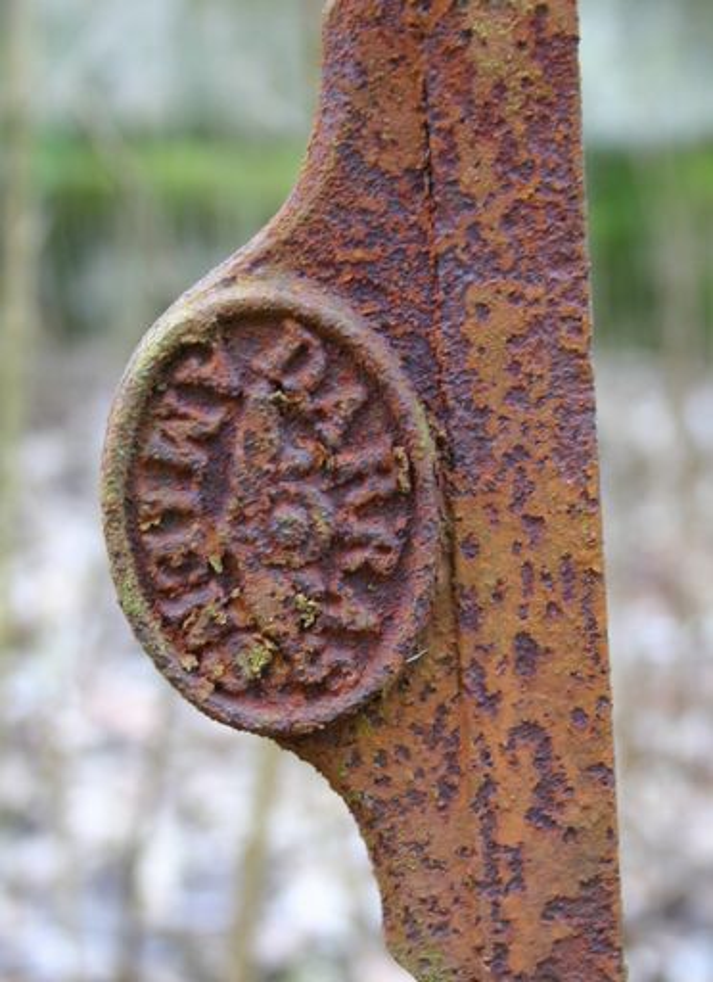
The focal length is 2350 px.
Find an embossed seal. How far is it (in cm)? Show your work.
Location: (273, 509)
Opposite edges: (250, 286), (296, 731)
Size in pixels = sqrt((296 - 250)^2 + (731 - 286)^2) = 447 px
Physical size: about 6.4 cm
Distance from the camera = focal length * physical size / size in pixels = 2350 * 6.4 / 447 = 33.6 cm
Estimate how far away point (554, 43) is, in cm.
33.4
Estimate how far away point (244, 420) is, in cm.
33.7
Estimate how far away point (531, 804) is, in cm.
34.2
